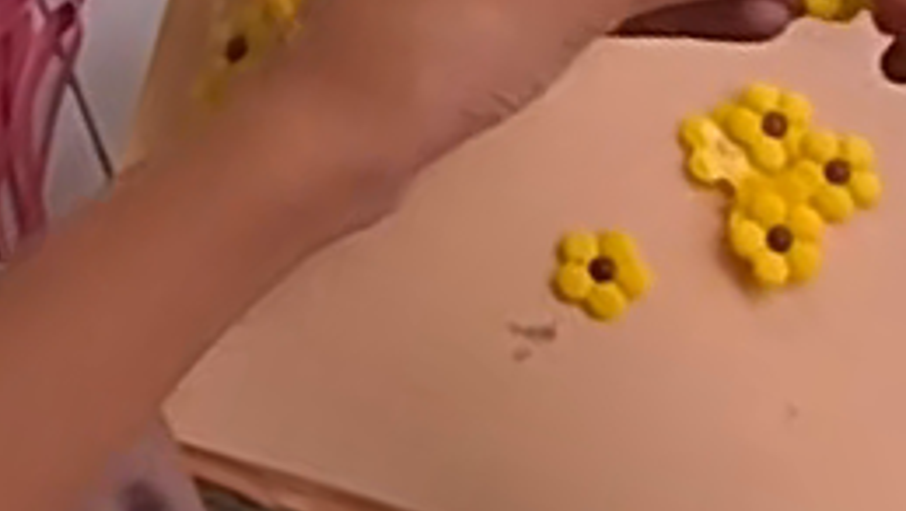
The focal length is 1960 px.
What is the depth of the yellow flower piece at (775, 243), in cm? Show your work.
Edges: (765, 182), (765, 292)
Physical size ~ 2.9 cm
Size in the image = 292 - 182 = 110 px
Depth = focal length * physical size / size in the image = 1960 * 2.9 / 110 = 51.7 cm
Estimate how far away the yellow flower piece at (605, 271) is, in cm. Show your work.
Edges: (549, 280), (649, 280)
Physical size ~ 2.6 cm
Size in the image = 649 - 549 = 100 px
Depth = focal length * physical size / size in the image = 1960 * 2.6 / 100 = 51.0 cm
